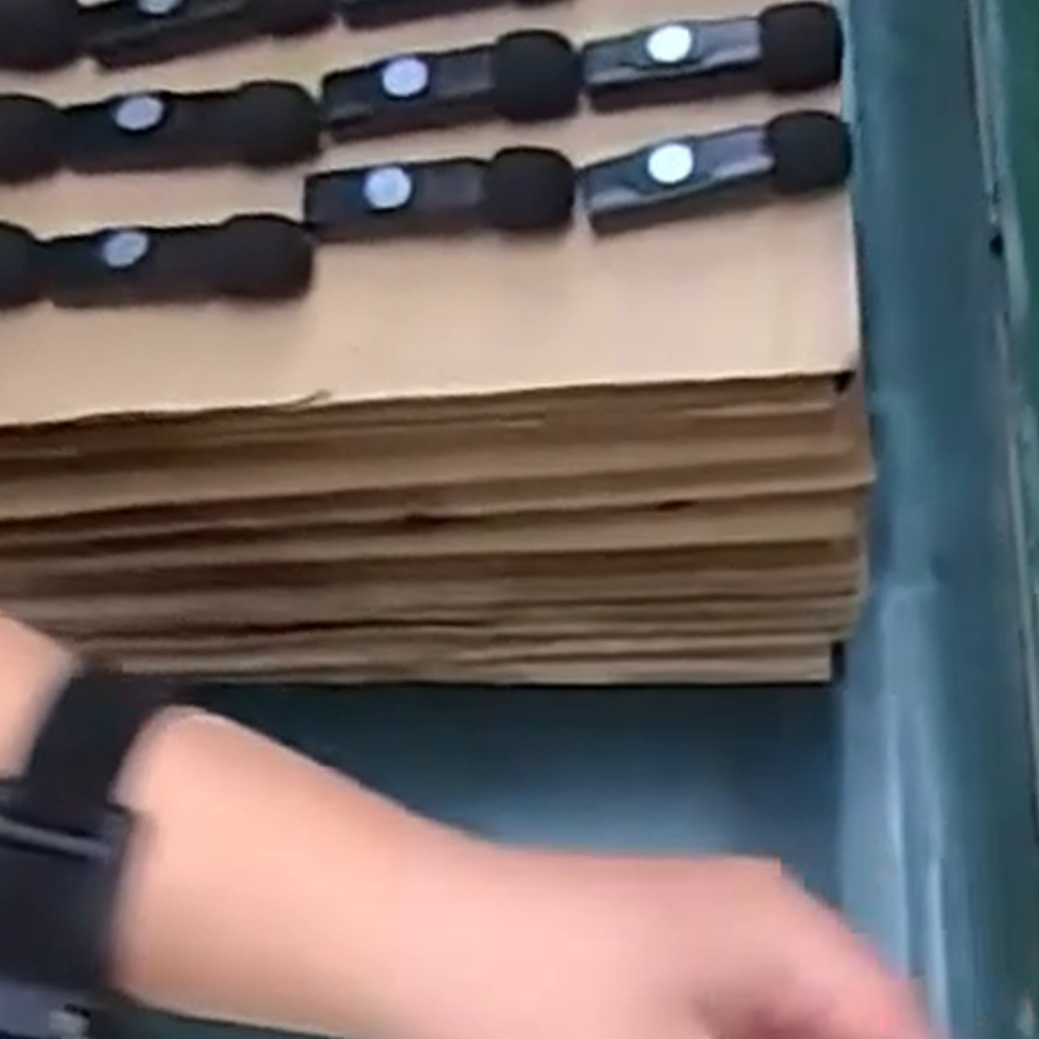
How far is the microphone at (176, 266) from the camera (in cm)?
43.5
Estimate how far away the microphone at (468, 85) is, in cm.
44.9
